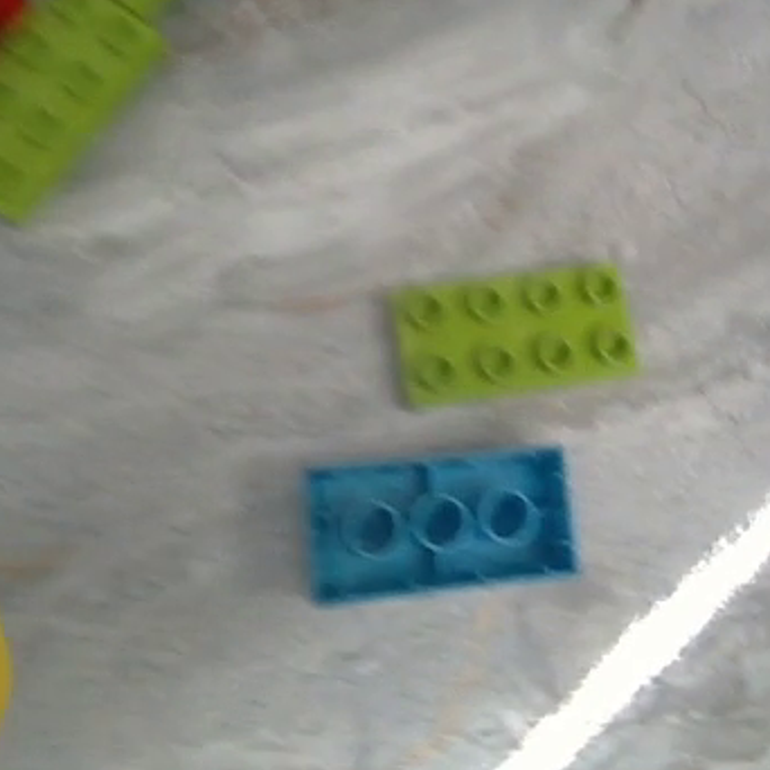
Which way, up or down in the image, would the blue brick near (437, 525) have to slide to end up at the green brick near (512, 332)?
up

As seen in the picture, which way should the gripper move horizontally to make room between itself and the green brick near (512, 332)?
left

